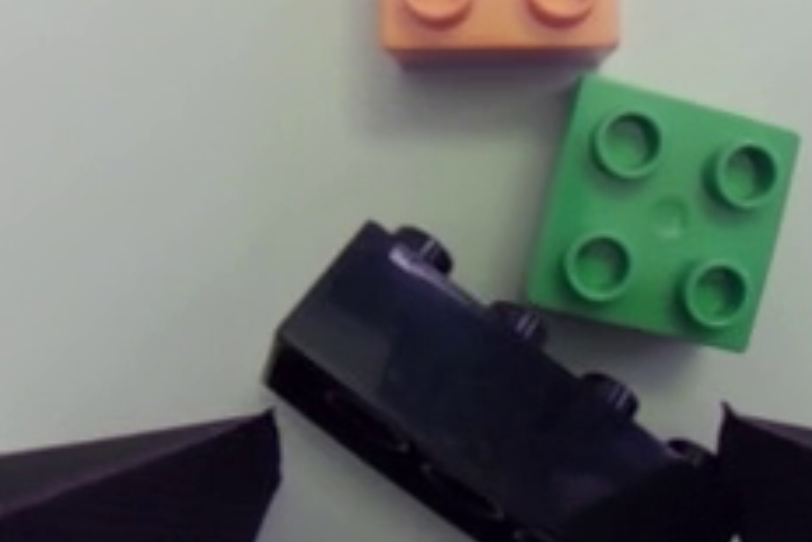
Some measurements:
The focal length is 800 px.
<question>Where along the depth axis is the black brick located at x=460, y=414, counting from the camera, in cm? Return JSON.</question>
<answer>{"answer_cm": 9.6}</answer>
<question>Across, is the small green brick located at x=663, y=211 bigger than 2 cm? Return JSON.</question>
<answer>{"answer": true}</answer>
